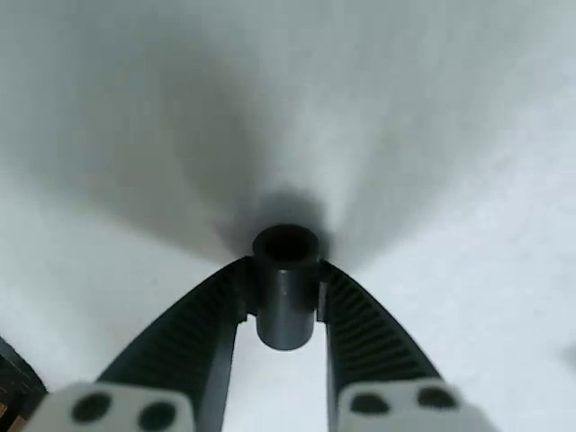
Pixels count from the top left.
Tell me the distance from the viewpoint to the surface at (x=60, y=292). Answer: ~16 centimetres.
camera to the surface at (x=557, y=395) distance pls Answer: ~15 centimetres.
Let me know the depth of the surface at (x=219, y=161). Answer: ~11 centimetres.
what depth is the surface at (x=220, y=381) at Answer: ~9 centimetres.
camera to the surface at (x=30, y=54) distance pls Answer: ~10 centimetres.
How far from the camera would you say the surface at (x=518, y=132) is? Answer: ~9 centimetres.
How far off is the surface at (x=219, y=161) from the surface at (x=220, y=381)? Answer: ~6 centimetres.
